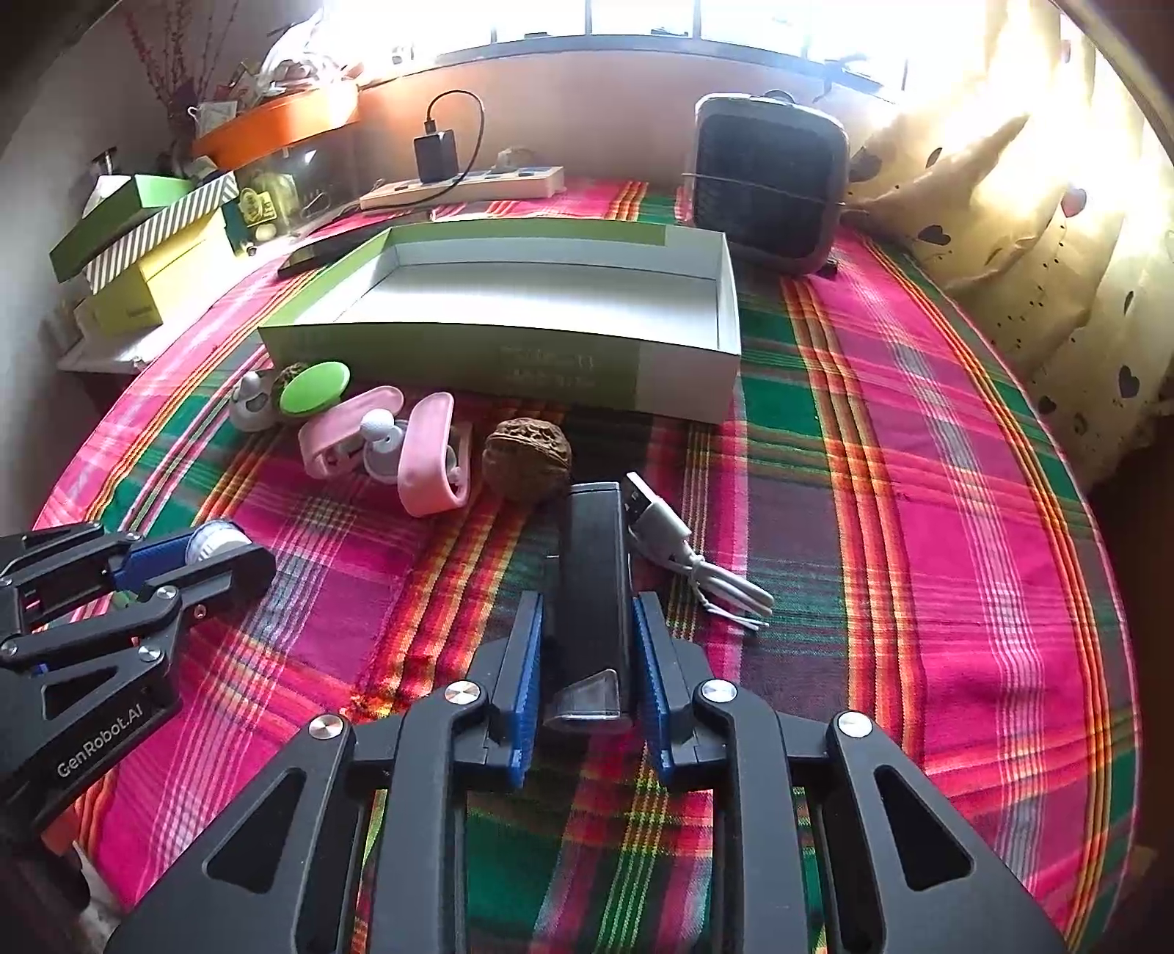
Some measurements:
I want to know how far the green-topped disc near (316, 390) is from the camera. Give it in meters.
Close to 0.157 meters.
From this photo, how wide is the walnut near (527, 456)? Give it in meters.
I'd say 0.029 meters.
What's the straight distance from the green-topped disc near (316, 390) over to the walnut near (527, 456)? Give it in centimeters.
Looks like 9.6 centimeters.
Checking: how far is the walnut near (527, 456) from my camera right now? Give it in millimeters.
That's 143 millimeters.
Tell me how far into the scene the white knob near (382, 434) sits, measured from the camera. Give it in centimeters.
Looks like 14.1 centimeters.
